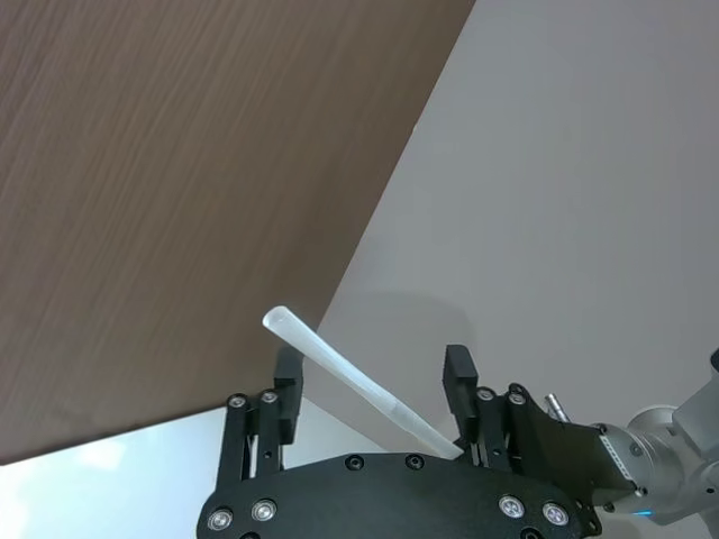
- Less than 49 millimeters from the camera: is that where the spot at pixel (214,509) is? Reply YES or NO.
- NO.
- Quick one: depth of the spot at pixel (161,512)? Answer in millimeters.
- Approximately 371 millimeters.
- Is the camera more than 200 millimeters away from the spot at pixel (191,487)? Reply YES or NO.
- YES.
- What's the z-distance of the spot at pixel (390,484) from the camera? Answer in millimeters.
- Approximately 126 millimeters.
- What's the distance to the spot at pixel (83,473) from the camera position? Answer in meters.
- Approximately 0.370 meters.
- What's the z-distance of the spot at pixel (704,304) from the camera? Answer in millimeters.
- Approximately 580 millimeters.
